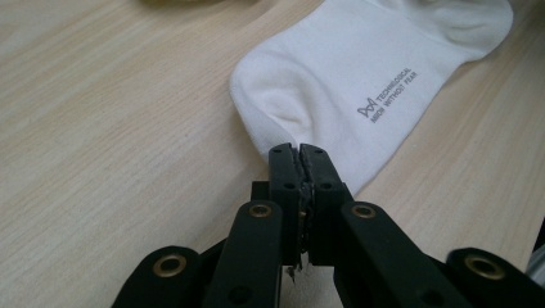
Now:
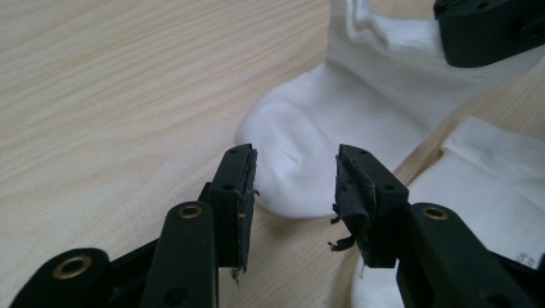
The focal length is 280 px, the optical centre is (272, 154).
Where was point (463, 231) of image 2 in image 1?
on the gripper
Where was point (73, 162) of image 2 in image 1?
out of view
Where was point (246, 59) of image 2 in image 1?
out of view
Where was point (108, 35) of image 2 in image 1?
out of view
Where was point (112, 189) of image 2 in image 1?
out of view
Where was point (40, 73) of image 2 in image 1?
out of view
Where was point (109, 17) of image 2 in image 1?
out of view
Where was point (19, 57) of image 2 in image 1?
out of view
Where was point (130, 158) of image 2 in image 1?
out of view
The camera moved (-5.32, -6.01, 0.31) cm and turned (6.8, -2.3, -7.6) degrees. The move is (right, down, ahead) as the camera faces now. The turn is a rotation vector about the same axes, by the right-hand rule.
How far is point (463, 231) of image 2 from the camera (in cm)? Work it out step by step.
In image 1: it moves with the camera, so can't triangulate
Depth ≈ 5.7 cm
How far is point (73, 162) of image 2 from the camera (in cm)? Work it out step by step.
In image 1: out of view, so can't triangulate
Depth ≈ 12.9 cm
